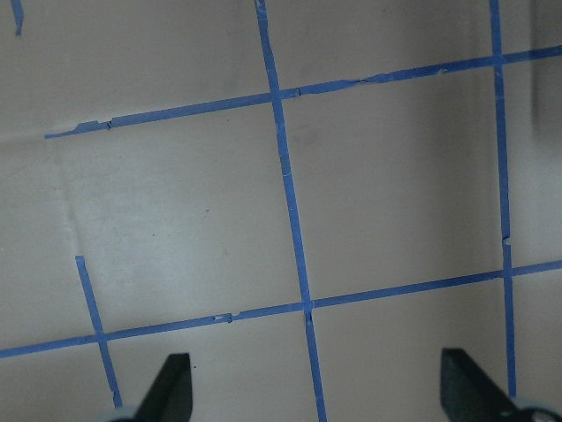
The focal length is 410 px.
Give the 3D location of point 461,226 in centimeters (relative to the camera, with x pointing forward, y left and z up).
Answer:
(46.8, -20.6, -1.8)

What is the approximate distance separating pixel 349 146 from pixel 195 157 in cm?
16.7

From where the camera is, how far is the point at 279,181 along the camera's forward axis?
0.453 m

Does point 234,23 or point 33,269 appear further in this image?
point 33,269

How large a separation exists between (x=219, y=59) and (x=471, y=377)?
38.6 cm

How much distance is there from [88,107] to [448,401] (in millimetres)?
428

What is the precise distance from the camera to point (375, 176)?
45.4 cm

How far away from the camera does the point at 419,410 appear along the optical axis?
51.5 centimetres

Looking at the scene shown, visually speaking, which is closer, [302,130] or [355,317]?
[302,130]

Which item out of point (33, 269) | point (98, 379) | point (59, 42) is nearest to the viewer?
point (59, 42)

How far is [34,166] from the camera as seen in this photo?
443 millimetres

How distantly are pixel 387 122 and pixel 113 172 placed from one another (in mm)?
301

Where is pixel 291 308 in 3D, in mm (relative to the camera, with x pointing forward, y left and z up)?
(483, -12, -114)

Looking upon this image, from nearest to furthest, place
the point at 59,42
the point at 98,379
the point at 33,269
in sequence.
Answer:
the point at 59,42 → the point at 33,269 → the point at 98,379

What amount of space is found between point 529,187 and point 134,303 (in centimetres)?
46.9

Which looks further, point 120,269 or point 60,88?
point 120,269

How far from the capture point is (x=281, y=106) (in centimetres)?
43.7

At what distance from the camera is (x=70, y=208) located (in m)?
0.453

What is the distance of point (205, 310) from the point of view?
48.2 centimetres

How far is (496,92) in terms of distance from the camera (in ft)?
1.438

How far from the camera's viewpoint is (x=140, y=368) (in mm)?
495

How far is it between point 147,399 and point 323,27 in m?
0.399

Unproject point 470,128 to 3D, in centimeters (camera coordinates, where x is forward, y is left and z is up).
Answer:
(44.5, -20.6, 8.9)
